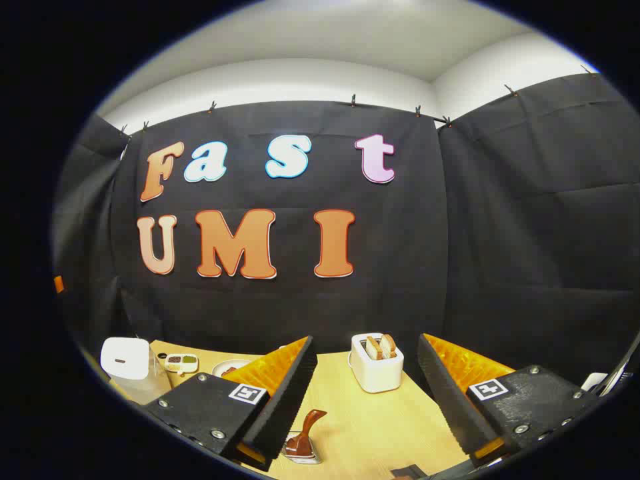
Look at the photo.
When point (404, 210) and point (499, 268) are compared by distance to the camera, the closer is point (499, 268).
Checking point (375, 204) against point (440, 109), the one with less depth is point (375, 204).
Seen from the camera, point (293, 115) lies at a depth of thirty-three inches.
